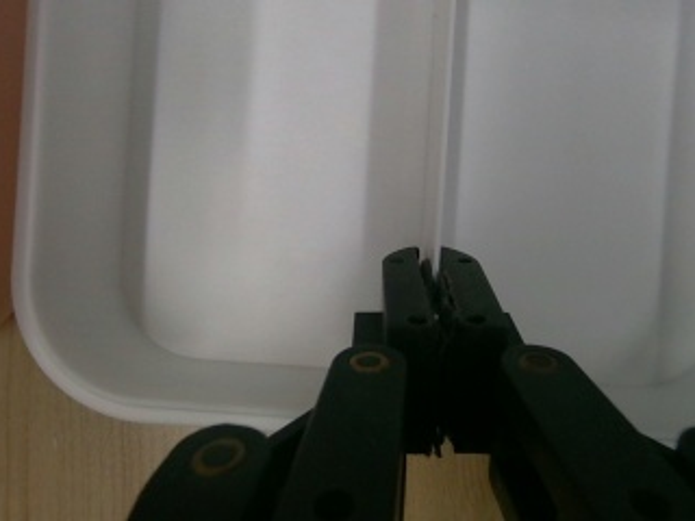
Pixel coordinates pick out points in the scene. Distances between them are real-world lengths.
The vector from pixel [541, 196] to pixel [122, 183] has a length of 11.0 centimeters.
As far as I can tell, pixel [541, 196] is 12.7 centimeters from the camera.
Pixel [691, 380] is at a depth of 12.2 centimeters.
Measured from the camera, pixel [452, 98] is 12.4 centimeters away.
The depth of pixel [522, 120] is 12.5 centimeters.
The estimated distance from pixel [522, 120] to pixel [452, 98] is 2.0 centimeters.
